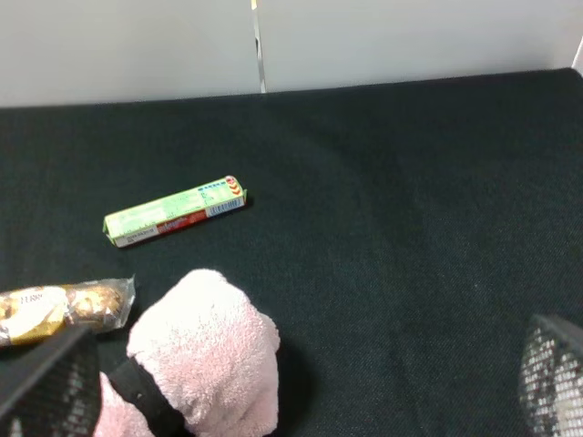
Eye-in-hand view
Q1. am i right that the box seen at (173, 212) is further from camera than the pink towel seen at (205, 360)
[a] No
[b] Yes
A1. [b]

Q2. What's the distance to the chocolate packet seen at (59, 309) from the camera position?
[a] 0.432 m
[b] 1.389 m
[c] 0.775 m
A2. [a]

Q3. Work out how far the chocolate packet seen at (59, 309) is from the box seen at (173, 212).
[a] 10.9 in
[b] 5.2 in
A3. [b]

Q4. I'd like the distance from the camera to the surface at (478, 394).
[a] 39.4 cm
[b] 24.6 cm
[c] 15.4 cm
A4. [a]

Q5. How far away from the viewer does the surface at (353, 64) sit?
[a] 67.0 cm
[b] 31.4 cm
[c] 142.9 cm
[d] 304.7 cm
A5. [a]

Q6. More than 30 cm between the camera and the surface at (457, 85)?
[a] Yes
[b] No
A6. [a]

